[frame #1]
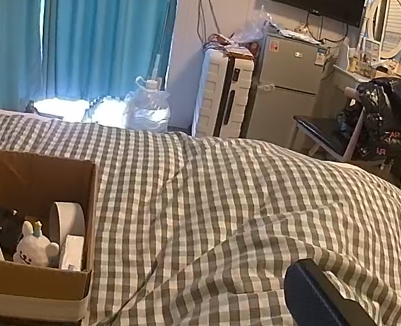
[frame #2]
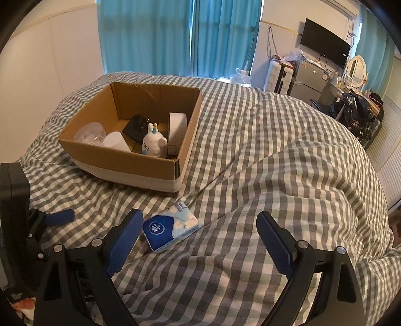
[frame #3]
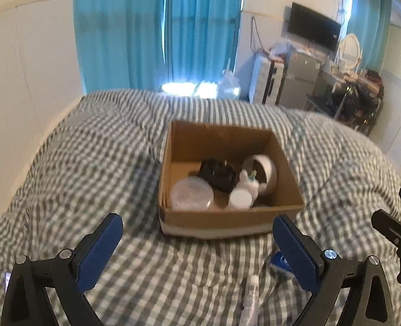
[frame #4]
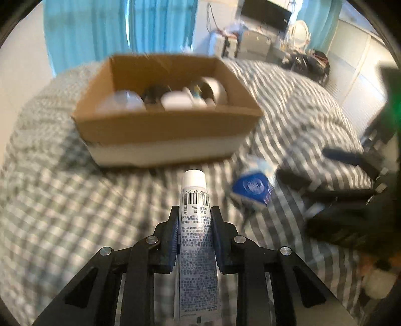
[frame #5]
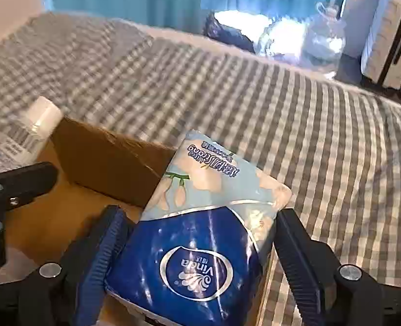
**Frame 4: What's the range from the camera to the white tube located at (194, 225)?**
Approx. 0.1 m

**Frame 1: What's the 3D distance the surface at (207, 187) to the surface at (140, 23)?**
Approx. 2.1 m

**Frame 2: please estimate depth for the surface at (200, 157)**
Approx. 0.3 m

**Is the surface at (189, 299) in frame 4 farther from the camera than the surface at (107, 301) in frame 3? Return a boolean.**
False

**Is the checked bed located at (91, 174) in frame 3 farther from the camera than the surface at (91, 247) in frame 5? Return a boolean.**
True

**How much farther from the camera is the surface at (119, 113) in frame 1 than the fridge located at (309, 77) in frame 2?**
0.9 m

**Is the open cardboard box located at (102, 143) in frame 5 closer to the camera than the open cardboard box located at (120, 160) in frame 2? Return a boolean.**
False

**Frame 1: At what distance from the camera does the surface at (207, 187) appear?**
Approx. 0.5 m

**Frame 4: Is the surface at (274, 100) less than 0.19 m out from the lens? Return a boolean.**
False

